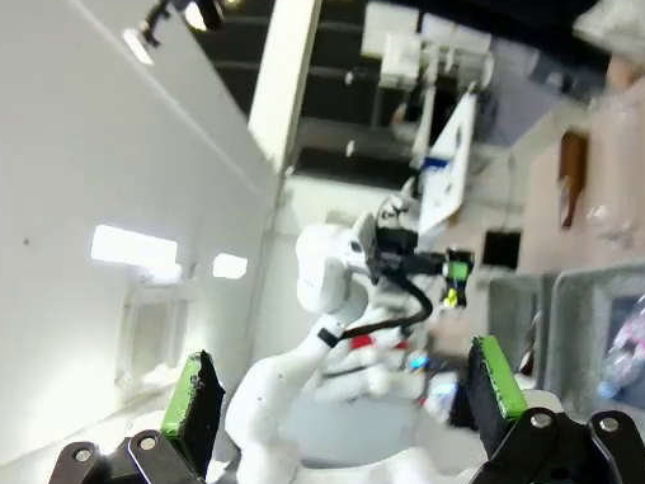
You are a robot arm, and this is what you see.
The distance between the lens and the spot at pixel (170,205) is 3.2 m.
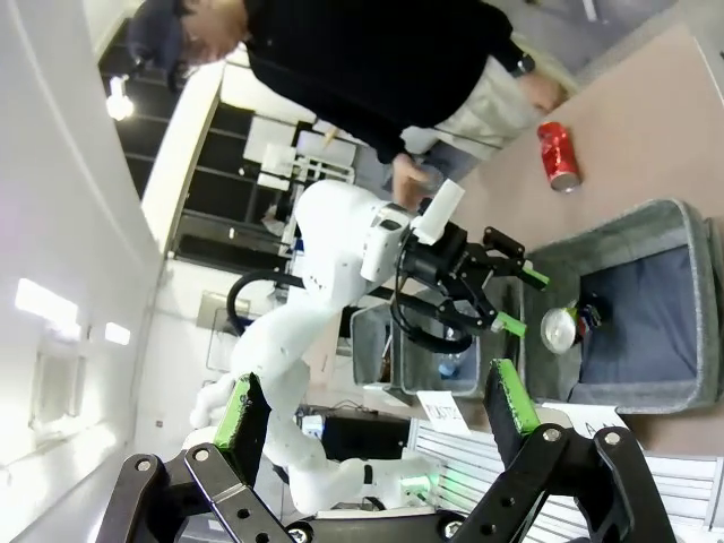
The distance between the lens and the spot at pixel (22,127) is 1.5 m.
